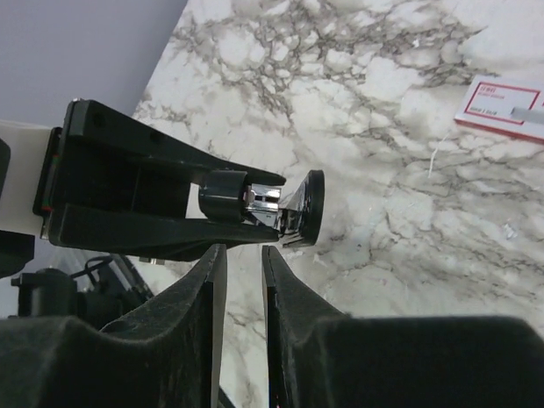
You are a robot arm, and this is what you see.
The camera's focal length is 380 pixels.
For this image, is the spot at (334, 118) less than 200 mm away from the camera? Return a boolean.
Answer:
false
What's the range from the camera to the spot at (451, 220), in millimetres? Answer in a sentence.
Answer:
From where the picture was taken, the spot at (451, 220) is about 301 mm away.
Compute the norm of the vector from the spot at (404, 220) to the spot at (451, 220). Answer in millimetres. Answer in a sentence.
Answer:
distance from the spot at (404, 220) to the spot at (451, 220) is roughly 37 mm
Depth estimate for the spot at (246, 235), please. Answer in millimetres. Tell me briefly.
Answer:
The depth of the spot at (246, 235) is 220 mm.
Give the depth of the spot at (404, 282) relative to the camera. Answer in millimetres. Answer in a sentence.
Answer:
The picture puts the spot at (404, 282) at a depth of 311 mm.
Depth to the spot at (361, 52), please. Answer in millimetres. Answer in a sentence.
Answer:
In this image, the depth of the spot at (361, 52) is roughly 396 mm.
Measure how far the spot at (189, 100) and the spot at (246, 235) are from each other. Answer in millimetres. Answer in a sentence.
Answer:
The spot at (189, 100) and the spot at (246, 235) sit about 411 mm from each other.
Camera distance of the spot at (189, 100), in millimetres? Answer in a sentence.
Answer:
The distance from the camera to the spot at (189, 100) is 575 mm.
